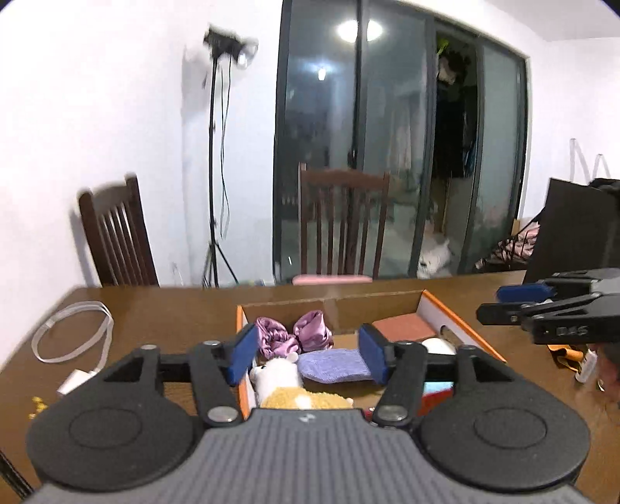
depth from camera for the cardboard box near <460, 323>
0.396m
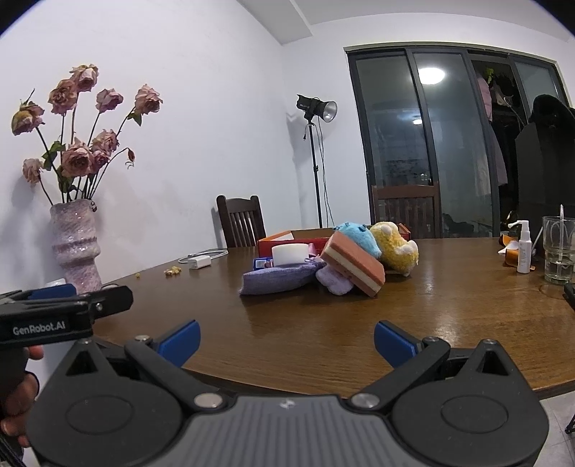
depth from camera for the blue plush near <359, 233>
0.426m
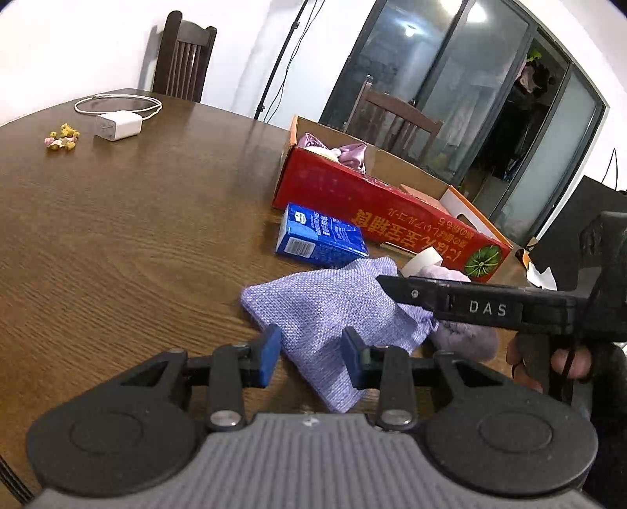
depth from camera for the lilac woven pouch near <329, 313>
0.162m
